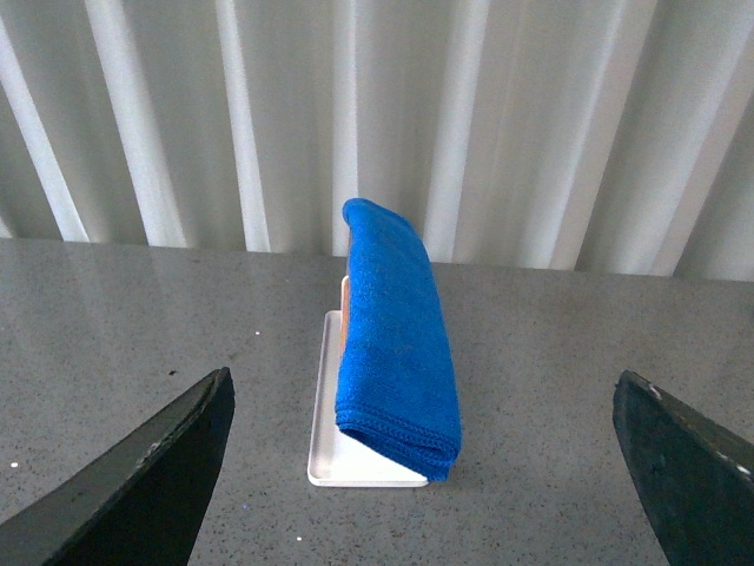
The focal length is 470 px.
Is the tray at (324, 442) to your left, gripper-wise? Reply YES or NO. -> YES
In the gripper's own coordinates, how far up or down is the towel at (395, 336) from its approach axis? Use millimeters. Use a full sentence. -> For the arm to point straight at the towel at (395, 336), its up/down shift in gripper coordinates is 139 mm down.
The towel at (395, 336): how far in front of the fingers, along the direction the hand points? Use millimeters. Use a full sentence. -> The remaining forward travel before the fingers are even with the towel at (395, 336) is 214 mm.
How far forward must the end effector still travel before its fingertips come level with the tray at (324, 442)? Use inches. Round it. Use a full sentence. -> Along where the gripper points, the separation between its tips and the tray at (324, 442) is 9 in.
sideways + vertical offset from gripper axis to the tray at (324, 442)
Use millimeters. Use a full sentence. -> Aligning the claw with the tray at (324, 442) in the gripper's own frame takes 57 mm left and 270 mm down.
